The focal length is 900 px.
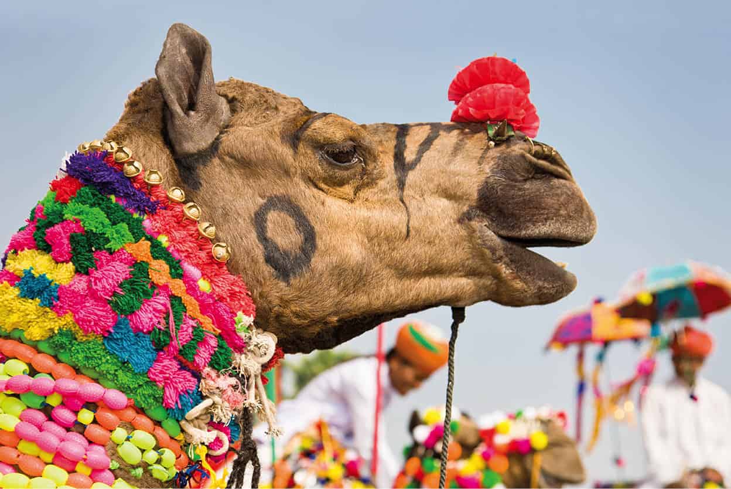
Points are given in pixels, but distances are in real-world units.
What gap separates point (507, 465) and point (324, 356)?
14864mm

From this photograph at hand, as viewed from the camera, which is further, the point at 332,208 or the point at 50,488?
the point at 332,208

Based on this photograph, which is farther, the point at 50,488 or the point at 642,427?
the point at 642,427

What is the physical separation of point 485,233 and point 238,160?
0.95 metres

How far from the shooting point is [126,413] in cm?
276

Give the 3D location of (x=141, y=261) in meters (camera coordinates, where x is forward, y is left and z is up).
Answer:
(2.88, 0.72, -0.06)

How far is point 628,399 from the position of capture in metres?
11.9

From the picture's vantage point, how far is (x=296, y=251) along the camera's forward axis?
126 inches

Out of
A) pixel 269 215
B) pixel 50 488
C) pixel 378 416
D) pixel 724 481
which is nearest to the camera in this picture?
pixel 50 488

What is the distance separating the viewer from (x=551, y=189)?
3.33 meters

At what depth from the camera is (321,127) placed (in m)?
3.36

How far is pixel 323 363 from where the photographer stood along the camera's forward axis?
22.9 metres

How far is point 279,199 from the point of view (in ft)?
10.7

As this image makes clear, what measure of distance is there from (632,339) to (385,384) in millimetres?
4678

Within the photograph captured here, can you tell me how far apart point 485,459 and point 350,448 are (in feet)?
4.11

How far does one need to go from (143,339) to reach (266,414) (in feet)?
1.86

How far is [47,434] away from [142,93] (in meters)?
1.34

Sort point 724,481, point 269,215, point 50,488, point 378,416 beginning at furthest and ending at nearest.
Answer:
point 724,481
point 378,416
point 269,215
point 50,488

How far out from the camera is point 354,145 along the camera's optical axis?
3.38m

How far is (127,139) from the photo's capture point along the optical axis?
128 inches

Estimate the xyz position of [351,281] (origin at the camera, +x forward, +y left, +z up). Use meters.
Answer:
(3.25, 0.05, -0.13)

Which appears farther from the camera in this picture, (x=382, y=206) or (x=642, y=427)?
(x=642, y=427)

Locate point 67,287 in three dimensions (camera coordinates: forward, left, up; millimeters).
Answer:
(2787, 925, -132)
